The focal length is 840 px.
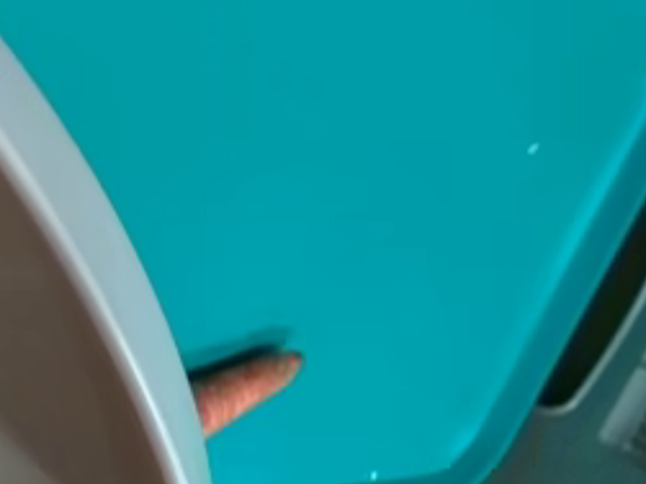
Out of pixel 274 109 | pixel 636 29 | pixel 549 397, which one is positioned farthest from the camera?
pixel 549 397

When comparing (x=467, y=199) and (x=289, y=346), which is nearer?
(x=289, y=346)

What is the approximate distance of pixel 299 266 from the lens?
0.315 m

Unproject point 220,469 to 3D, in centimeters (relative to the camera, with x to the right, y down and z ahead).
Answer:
(-4.2, 9.2, 33.3)

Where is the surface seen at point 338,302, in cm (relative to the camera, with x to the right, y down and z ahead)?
(0.5, 2.5, 34.4)

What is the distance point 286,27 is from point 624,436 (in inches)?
13.66

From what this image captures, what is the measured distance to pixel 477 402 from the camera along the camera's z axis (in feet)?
1.605

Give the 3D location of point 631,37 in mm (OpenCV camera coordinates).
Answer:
(145, -97, 425)

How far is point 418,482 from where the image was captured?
472 millimetres

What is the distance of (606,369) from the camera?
1.657 feet

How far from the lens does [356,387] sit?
1.262 ft

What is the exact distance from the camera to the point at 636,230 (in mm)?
502

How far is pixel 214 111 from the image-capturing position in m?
0.252

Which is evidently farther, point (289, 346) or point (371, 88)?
point (289, 346)

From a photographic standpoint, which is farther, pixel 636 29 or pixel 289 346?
pixel 636 29

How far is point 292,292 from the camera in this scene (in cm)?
31.8

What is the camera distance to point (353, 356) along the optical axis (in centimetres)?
37.2

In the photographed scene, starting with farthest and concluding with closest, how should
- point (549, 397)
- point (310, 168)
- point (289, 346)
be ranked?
point (549, 397) → point (289, 346) → point (310, 168)

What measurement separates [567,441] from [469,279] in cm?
15.6

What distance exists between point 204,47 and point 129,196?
0.157ft

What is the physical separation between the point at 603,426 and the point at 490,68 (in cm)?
25.1

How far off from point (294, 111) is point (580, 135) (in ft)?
0.667

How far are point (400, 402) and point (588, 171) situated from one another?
0.510ft
